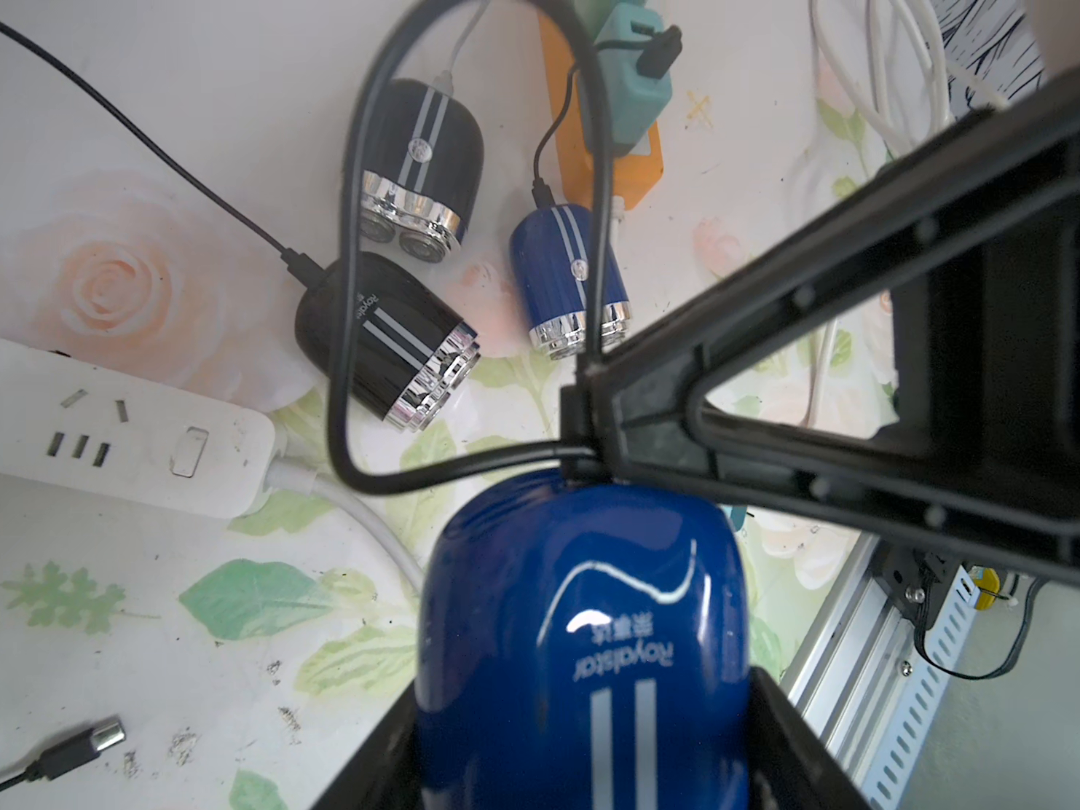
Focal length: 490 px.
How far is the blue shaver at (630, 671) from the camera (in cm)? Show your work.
True size ≈ 5.0 cm
Opposite edges: (417, 671), (748, 671)
Size in pixels = 748 − 417 = 331 px
Depth = focal length × true size / size in pixels = 490 × 5.0 / 331 = 7.4 cm
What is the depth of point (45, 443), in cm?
16.7
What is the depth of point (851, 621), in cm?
33.8
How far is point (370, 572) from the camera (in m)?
0.224
